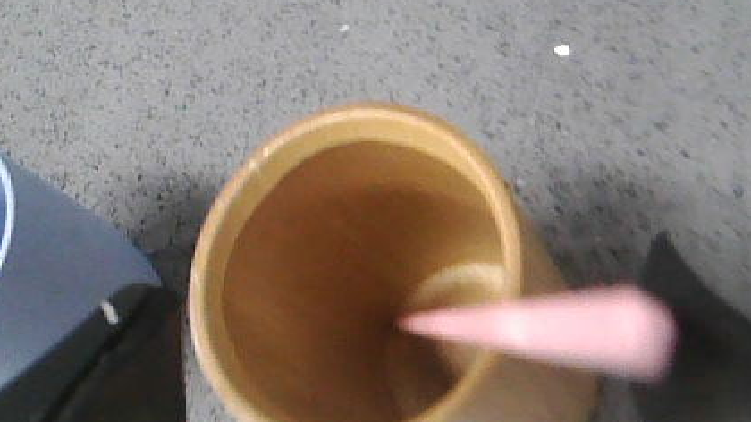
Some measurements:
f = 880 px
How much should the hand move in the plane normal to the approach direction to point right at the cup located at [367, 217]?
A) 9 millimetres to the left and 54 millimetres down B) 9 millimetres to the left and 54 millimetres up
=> A)
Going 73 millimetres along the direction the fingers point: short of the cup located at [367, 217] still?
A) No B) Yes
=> B)
